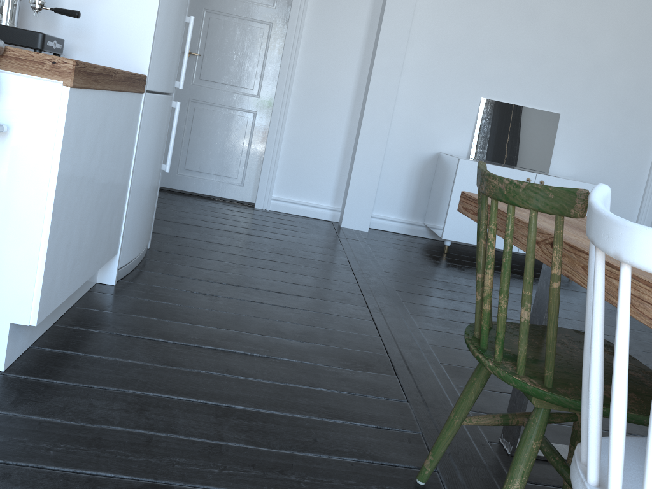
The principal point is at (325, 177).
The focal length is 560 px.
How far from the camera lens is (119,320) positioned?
200 cm

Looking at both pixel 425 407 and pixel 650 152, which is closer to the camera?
pixel 425 407

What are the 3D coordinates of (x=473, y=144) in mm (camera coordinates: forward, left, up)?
(4644, -1221, 272)

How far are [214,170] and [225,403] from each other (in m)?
3.14

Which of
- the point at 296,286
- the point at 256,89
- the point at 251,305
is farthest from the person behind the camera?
the point at 256,89

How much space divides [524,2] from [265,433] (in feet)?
13.5

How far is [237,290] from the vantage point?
8.43 ft

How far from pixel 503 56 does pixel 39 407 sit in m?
4.18

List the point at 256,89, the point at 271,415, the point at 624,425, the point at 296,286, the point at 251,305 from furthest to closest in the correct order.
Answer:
the point at 256,89 > the point at 296,286 > the point at 251,305 > the point at 271,415 > the point at 624,425

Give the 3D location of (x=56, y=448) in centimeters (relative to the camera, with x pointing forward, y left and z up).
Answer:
(129, 62, -62)

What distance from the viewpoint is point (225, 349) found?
1942 millimetres

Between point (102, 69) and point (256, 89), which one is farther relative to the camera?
point (256, 89)

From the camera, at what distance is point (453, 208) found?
4.16 m

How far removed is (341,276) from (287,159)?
65.5 inches

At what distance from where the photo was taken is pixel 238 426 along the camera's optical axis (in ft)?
4.98

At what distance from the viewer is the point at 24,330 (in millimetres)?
1645

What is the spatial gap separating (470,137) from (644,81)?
156 cm

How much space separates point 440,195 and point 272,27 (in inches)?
74.5

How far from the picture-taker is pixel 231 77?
4514mm

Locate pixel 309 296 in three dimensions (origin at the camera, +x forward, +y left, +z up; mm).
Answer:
(2675, 81, -567)

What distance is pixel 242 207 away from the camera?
4.50 meters

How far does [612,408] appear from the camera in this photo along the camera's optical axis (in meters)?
0.70

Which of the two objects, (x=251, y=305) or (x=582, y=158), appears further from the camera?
(x=582, y=158)
